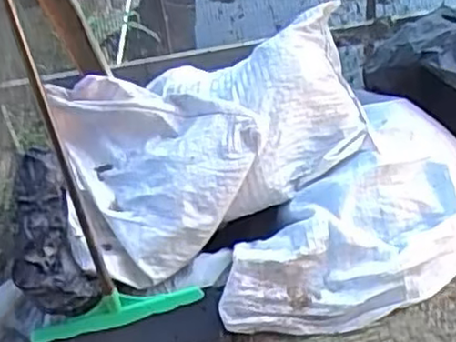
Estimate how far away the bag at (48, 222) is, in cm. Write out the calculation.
Edges: (21, 155), (74, 315)
Physical size: about 34.8 cm
Size in the image = sqrt((74 - 21)^2 + (315 - 155)^2) = 169 px
Focal length: about 680 px
Distance = focal length * physical size / size in the image = 680 * 34.8 / 169 = 140.0 cm
